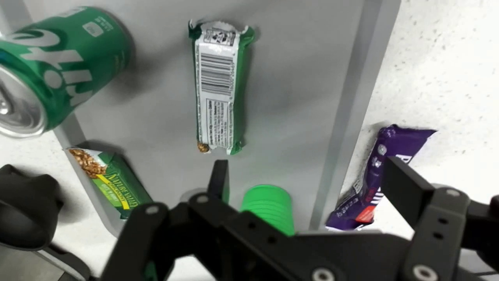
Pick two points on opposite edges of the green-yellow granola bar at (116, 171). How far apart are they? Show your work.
Real span ≈ 4.7 cm
Edges: (95, 186), (128, 163)
Span in the image = √((128 - 95)² + (186 - 163)²) = 40 px
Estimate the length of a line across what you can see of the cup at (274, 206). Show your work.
Real span ≈ 5.9 cm
Edges: (246, 192), (292, 216)
Span in the image = √((292 - 246)² + (216 - 192)²) = 52 px
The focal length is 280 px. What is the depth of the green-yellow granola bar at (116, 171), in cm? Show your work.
Depth = focal length · real span / span in the image = 280 · 4.7 / 40 = 32.9 cm
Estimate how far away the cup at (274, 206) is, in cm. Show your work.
Depth = focal length · real span / span in the image = 280 · 5.9 / 52 = 31.8 cm
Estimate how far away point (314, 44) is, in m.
0.22
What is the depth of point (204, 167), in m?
0.33
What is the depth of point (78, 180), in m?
0.38
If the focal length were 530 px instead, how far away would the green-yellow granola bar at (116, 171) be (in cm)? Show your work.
Depth = focal length · real span / span in the image = 530 · 4.7 / 40 = 62.3 cm
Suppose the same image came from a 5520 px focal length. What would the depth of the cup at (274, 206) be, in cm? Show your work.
Depth = focal length · real span / span in the image = 5520 · 5.9 / 52 = 626.3 cm
